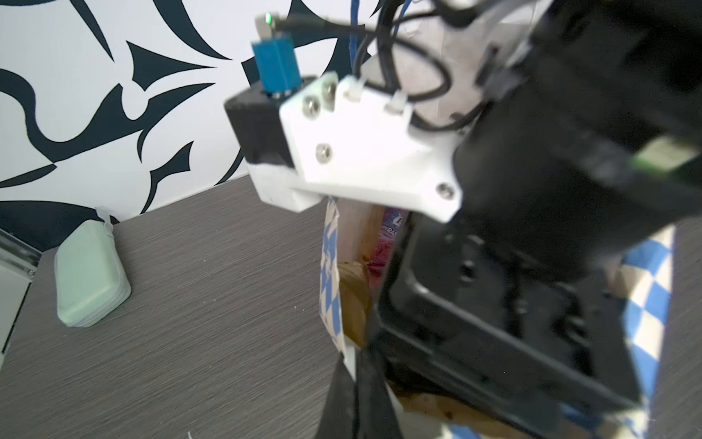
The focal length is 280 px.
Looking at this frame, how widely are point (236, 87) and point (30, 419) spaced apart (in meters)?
0.492

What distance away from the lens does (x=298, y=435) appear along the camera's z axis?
0.973 feet

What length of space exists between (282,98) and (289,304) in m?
0.326

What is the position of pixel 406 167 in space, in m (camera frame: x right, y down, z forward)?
(0.019, -0.016, 0.092)

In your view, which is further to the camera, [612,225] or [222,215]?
[222,215]

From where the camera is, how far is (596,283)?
8.4cm

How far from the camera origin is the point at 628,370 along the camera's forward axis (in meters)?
0.068

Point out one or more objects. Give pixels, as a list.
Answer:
- purple-pink packet [380,246]

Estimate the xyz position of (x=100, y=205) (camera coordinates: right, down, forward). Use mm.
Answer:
(-462, -26, 513)

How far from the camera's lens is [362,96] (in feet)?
0.310

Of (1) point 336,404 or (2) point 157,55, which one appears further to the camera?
(2) point 157,55

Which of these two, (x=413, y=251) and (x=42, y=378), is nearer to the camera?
(x=413, y=251)

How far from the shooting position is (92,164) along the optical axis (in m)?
0.467

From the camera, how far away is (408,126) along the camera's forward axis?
98 millimetres

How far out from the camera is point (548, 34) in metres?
0.060

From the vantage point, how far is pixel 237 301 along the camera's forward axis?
394 millimetres

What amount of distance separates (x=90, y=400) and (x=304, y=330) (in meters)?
0.264
